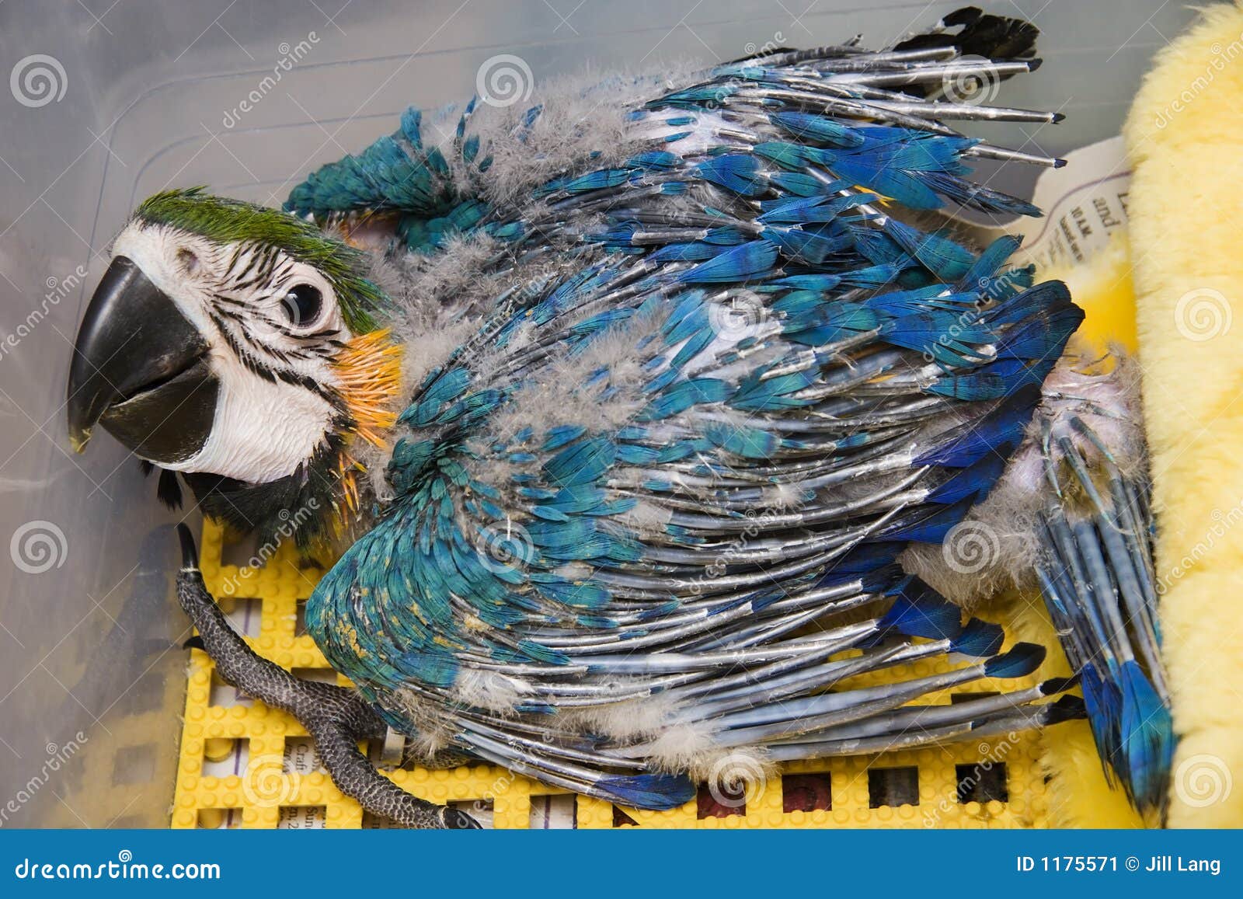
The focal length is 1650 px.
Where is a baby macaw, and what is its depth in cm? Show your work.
Pixel: (606, 412)
Edge pixels: (76, 441), (1060, 352)
Size in pixels = √((1060 − 76)² + (441 − 352)²) = 988 px
True size ≈ 32.0 cm
Depth = focal length × true size / size in pixels = 1650 × 32.0 / 988 = 53.4 cm
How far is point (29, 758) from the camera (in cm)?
57.2
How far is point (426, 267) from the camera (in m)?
0.567
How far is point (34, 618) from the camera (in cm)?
58.7
